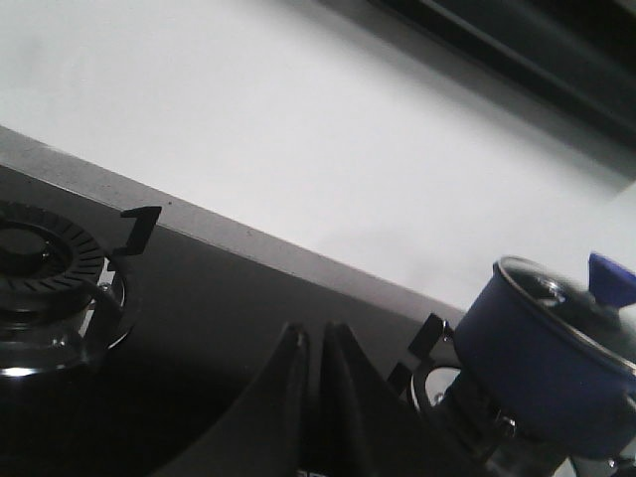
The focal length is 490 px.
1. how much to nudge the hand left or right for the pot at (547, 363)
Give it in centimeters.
16.5 cm right, roughly.
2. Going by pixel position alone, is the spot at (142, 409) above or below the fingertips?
In the image, the spot at (142, 409) is below the fingertips.
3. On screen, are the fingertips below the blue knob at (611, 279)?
Yes.
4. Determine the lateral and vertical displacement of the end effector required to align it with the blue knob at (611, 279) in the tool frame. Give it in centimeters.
It's 22.9 cm right and 10.5 cm down in the gripper's frame.
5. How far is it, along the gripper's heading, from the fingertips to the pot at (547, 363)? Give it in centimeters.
Roughly 19.3 cm ahead of the tips.
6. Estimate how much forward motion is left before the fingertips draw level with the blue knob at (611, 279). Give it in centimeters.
Estimated 23.9 cm.
